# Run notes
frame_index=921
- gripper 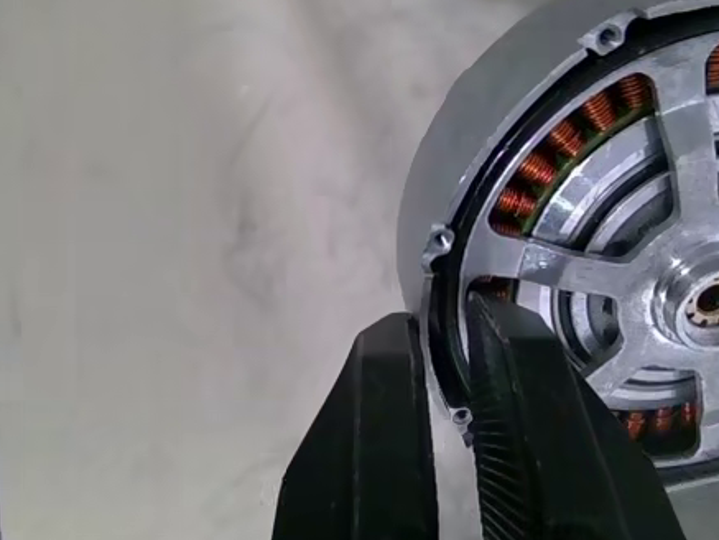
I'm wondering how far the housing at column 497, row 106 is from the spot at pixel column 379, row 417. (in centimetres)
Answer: 4.8
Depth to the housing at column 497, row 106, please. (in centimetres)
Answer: 9.1
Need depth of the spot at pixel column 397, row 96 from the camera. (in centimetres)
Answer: 16.3
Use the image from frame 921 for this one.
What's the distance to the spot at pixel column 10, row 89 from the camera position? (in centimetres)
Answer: 17.3
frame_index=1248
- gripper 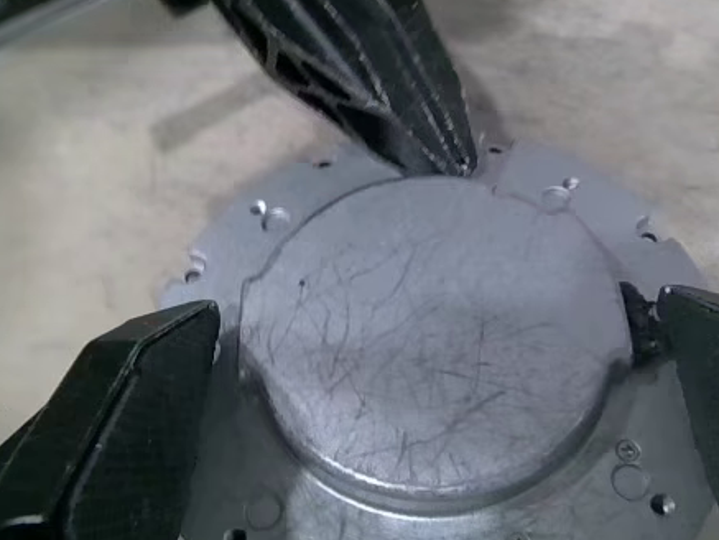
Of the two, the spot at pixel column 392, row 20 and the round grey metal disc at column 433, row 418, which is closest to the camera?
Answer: round grey metal disc at column 433, row 418
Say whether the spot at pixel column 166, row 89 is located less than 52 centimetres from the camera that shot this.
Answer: Yes
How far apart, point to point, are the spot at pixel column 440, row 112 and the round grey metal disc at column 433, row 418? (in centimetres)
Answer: 5.7
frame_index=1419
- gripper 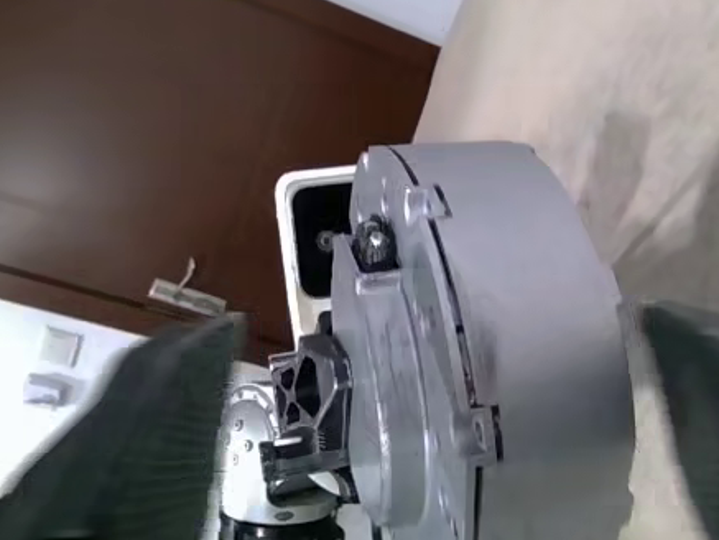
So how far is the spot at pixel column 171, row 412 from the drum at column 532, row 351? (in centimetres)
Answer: 4.9
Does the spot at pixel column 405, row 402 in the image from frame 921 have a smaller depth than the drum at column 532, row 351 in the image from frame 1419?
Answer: Yes
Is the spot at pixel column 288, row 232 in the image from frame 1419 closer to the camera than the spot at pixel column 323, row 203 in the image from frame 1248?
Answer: No
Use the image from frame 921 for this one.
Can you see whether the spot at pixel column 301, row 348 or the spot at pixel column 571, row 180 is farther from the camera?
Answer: spot at pixel column 301, row 348
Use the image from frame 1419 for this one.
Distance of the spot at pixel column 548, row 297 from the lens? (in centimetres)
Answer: 9.4
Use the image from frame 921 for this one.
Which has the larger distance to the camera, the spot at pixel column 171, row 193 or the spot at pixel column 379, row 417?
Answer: spot at pixel column 171, row 193
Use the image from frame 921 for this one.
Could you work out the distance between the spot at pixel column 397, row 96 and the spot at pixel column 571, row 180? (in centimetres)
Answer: 7.8
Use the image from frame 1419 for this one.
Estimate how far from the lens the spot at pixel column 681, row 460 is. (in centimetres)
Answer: 8.4
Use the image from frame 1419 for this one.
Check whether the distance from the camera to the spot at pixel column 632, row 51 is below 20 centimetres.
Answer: No
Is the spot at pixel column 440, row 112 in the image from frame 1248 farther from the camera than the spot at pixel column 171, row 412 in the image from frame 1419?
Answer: Yes
